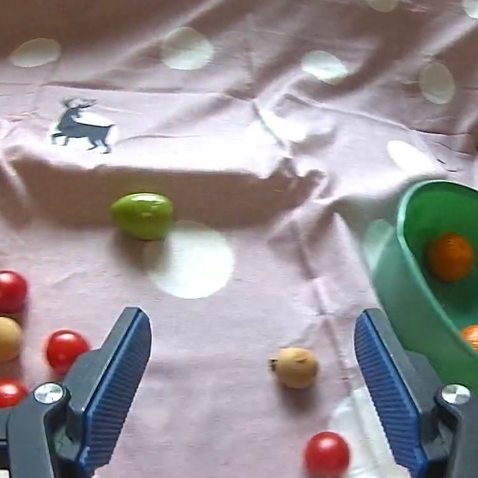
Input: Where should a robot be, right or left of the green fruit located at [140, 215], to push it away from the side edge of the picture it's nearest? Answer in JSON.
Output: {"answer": "left"}
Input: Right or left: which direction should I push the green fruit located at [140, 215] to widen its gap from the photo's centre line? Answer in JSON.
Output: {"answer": "left"}
